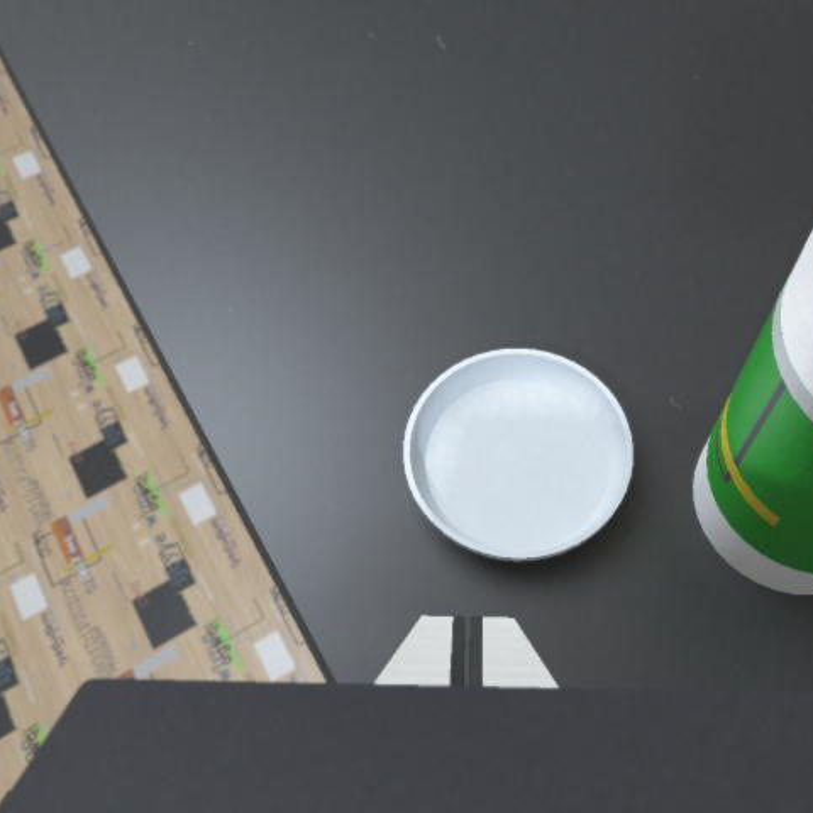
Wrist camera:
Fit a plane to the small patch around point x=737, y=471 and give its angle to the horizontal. 90 degrees
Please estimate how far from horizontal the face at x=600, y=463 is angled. 1 degree
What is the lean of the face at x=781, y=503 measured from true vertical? 0 degrees
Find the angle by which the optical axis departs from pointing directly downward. 28 degrees
